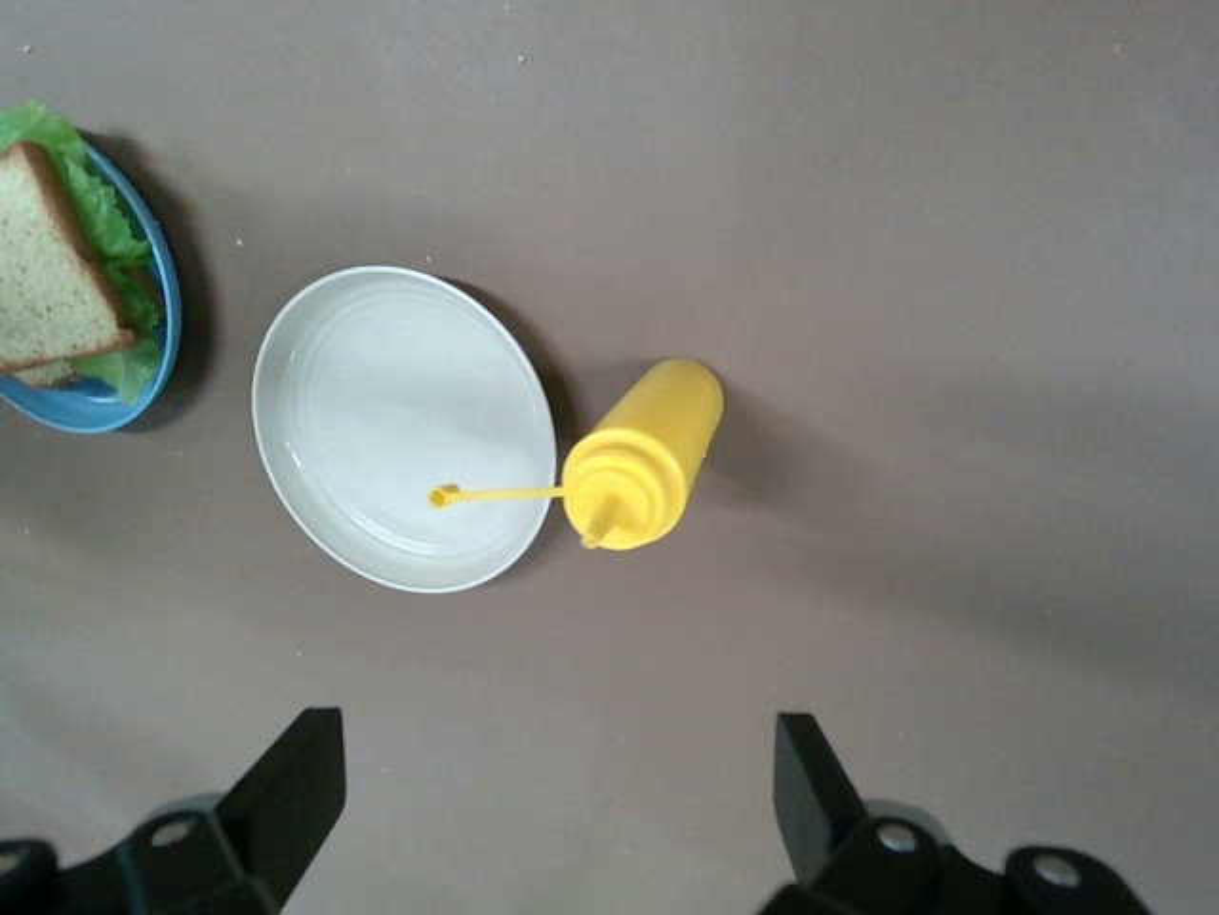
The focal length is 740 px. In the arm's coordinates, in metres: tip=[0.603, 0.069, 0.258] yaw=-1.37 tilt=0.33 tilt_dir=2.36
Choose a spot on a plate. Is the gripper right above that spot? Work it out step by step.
Plate: pixel (395, 391)
Spot straight below the gripper: (672, 525)
Gap right in the picture ≈ -0.194 m
Gap up in the picture ≈ 0.016 m
Picture right, in the arm's axes = (cos(yaw), sin(yaw)) = (cos(-1.37), sin(-1.37)) = (0.199, -0.980)
Picture up, in the arm's axes = (-sin(yaw), cos(yaw)) = (0.980, 0.199)
Move = gap right × picture right + gap up × picture up = -0.194 × (0.199, -0.980) + 0.016 × (0.980, 0.199) = (-0.023, 0.193) m
Target = tip + move = (0.603, 0.069) + (-0.023, 0.193) = (0.580, 0.262) m
Length of the move = √((-0.023)² + 0.193²) = 0.194 m
Lined up (within 0.02 m)? 0.194 ≥ 0.02, so no
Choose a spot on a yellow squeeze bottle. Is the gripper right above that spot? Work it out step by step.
Yellow squeeze bottle: pixel (629, 475)
Spot straight below the gripper: (672, 525)
Gap right in the picture ≈ -0.015 m
Gap up in the picture ≈ 0.020 m
Picture right, in the arm's axes = (cos(yaw), sin(yaw)) = (cos(-1.37), sin(-1.37)) = (0.199, -0.980)
Picture up, in the arm's axes = (-sin(yaw), cos(yaw)) = (0.980, 0.199)
Move = gap right × picture right + gap up × picture up = -0.015 × (0.199, -0.980) + 0.020 × (0.980, 0.199) = (0.017, 0.019) m
Target = tip + move = (0.603, 0.069) + (0.017, 0.019) = (0.620, 0.088) m
Length of the move = √(0.017² + 0.019²) = 0.025 m
Lined up (within 0.02 m)? 0.025 ≥ 0.02, so no
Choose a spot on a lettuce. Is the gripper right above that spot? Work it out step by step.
Lettuce: pixel (128, 370)
Spot straight below the gripper: (672, 525)
Gap right in the picture ≈ -0.371 m
Gap up in the picture ≈ 0.026 m
Picture right, in the arm's axes = (cos(yaw), sin(yaw)) = (cos(-1.37), sin(-1.37)) = (0.199, -0.980)
Picture up, in the arm's axes = (-sin(yaw), cos(yaw)) = (0.980, 0.199)
Move = gap right × picture right + gap up × picture up = -0.371 × (0.199, -0.980) + 0.026 × (0.980, 0.199) = (-0.048, 0.369) m
Target = tip + move = (0.603, 0.069) + (-0.048, 0.369) = (0.555, 0.438) m
Length of the move = √((-0.048)² + 0.369²) = 0.372 m
Lined up (within 0.02 m)? 0.372 ≥ 0.02, so no
